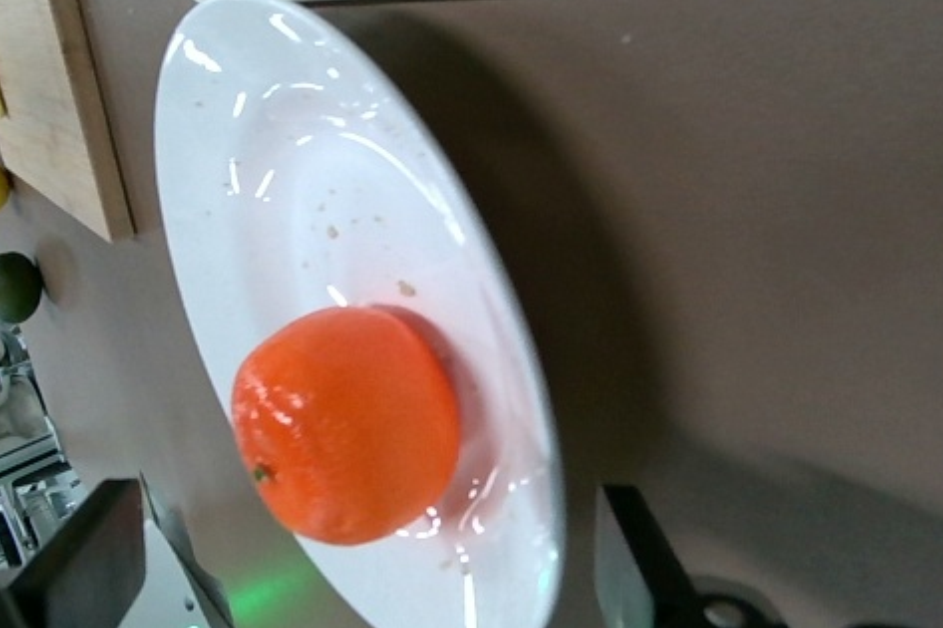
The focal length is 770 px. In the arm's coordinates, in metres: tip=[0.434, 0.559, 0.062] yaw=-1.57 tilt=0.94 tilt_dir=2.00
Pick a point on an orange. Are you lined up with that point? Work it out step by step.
Orange: at (345, 405)
Spot straight below the gripper: (584, 375)
Error right in the image ~ -0.046 m
Error up in the image ~ -0.015 m
Image right, in the arm's axes = (cos(yaw), sin(yaw)) = (cos(-1.57), sin(-1.57)) = (0.001, -1.000)
Image up, in the arm's axes = (-sin(yaw), cos(yaw)) = (1.000, 0.001)
Move = error right * image right + error up * image up = -0.046 * (0.001, -1.000) + (-0.015) * (1.000, 0.001) = (-0.015, 0.046) m
Goal = tip + move = (0.434, 0.559) + (-0.015, 0.046) = (0.419, 0.605) m
Distance to move = sqrt((-0.015)**2 + 0.046**2) = 0.048 m
Lined up (within 0.02 m)? 0.048 >= 0.02, so no
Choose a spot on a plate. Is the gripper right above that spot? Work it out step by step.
Plate: at (310, 192)
Spot straight below the gripper: (584, 375)
Error right in the image ~ -0.116 m
Error up in the image ~ 0.016 m
Image right, in the arm's axes = (cos(yaw), sin(yaw)) = (cos(-1.57), sin(-1.57)) = (0.001, -1.000)
Image up, in the arm's axes = (-sin(yaw), cos(yaw)) = (1.000, 0.001)
Move = error right * image right + error up * image up = -0.116 * (0.001, -1.000) + 0.016 * (1.000, 0.001) = (0.016, 0.116) m
Goal = tip + move = (0.434, 0.559) + (0.016, 0.116) = (0.450, 0.675) m
Distance to move = sqrt(0.016**2 + 0.116**2) = 0.117 m
Lined up (within 0.02 m)? 0.117 >= 0.02, so no
